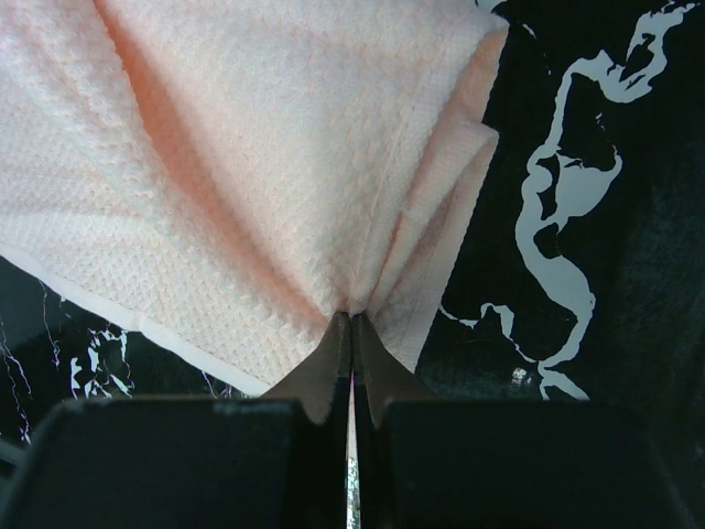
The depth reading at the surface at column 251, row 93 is 14 cm.
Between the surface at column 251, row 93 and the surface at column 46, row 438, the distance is 12 cm.
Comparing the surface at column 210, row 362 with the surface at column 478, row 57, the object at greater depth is the surface at column 210, row 362.
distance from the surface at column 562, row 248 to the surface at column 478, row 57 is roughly 6 cm
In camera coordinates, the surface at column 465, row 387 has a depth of 15 cm.
